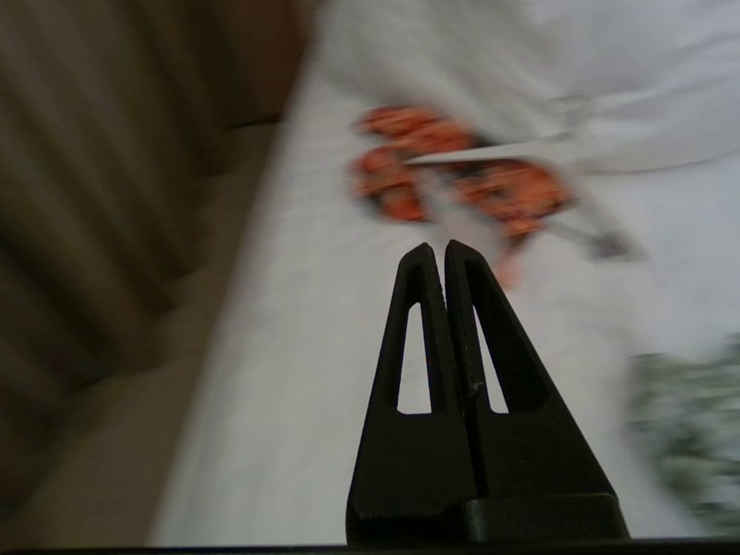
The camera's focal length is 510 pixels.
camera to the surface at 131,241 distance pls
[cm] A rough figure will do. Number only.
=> 151
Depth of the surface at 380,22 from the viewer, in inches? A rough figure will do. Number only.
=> 40
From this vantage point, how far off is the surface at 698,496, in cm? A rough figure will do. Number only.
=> 54
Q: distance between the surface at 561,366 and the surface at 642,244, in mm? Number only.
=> 284
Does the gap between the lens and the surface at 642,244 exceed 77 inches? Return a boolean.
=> False
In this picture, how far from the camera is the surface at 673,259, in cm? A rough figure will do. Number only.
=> 80
